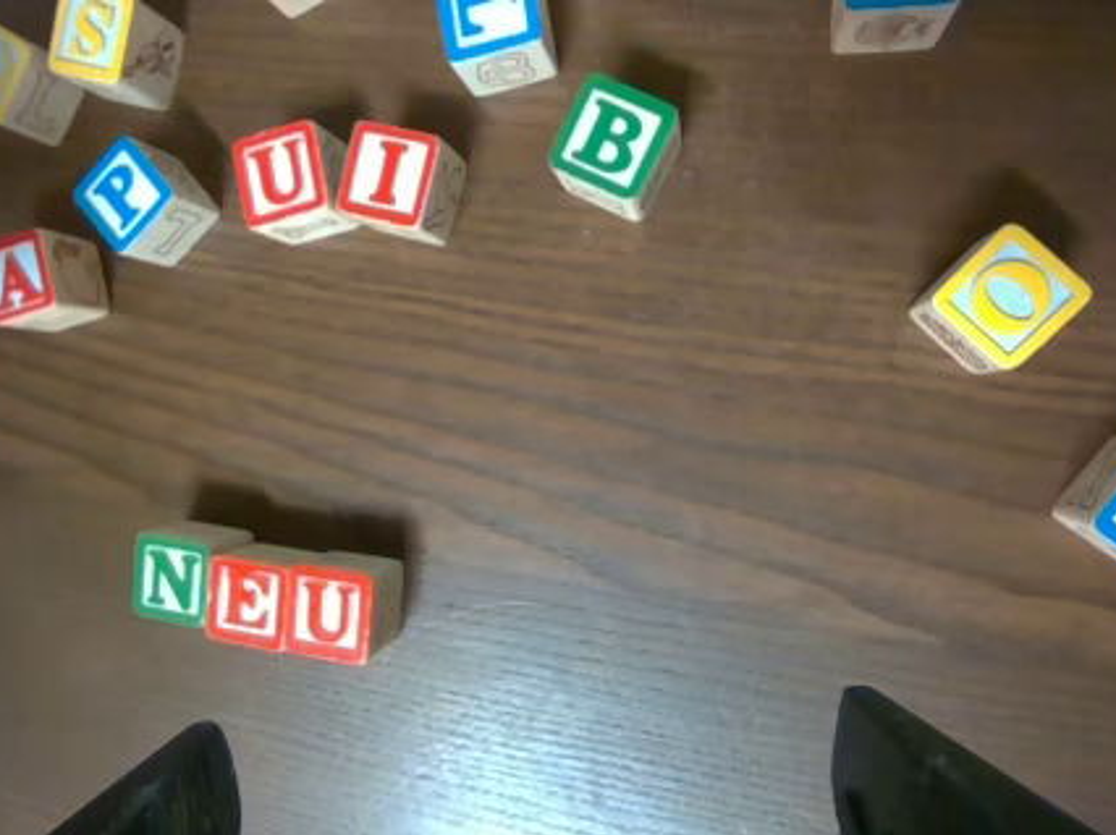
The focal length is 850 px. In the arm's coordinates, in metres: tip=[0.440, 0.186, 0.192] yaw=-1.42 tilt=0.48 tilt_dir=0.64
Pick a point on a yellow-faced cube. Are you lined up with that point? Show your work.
Yellow-faced cube: at (1007, 297)
Going straight down, the gripper lands at: (648, 565)
Gap right in the picture ≈ 0.098 m
Gap up in the picture ≈ 0.080 m
Picture right, in the arm's axes = (cos(yaw), sin(yaw)) = (cos(-1.42), sin(-1.42)) = (0.150, -0.989)
Picture up, in the arm's axes = (-sin(yaw), cos(yaw)) = (0.989, 0.150)
Move = gap right × picture right + gap up × picture up = 0.098 × (0.150, -0.989) + 0.080 × (0.989, 0.150) = (0.094, -0.085) m
Target = tip + move = (0.440, 0.186) + (0.094, -0.085) = (0.534, 0.101) m
Length of the move = √(0.094² + (-0.085)²) = 0.127 m
Lined up (within 0.02 m)? 0.127 ≥ 0.02, so no
